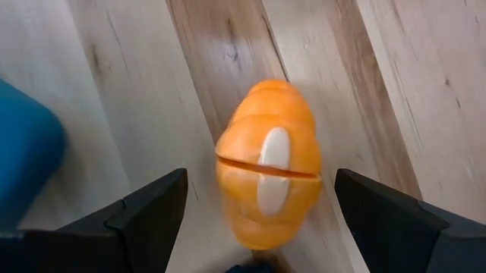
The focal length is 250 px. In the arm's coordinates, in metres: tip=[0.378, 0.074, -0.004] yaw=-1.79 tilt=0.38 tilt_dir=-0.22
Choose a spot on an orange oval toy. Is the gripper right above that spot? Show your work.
Orange oval toy: at (267, 146)
Going straight down, the gripper lands at: (267, 181)
Gap right in the picture ~ -0.002 m
Gap up in the picture ~ 0.016 m
Picture right, in the arm's axes = (cos(yaw), sin(yaw)) = (cos(-1.79), sin(-1.79)) = (-0.217, -0.976)
Picture up, in the arm's axes = (-sin(yaw), cos(yaw)) = (0.976, -0.217)
Move = gap right * picture right + gap up * picture up = -0.002 * (-0.217, -0.976) + 0.016 * (0.976, -0.217) = (0.016, -0.002) m
Goal = tip + move = (0.378, 0.074) + (0.016, -0.002) = (0.394, 0.072) m
Length of the move = sqrt(0.016**2 + (-0.002)**2) = 0.016 m
Lined up (within 0.02 m)? 0.016 < 0.02, so yes
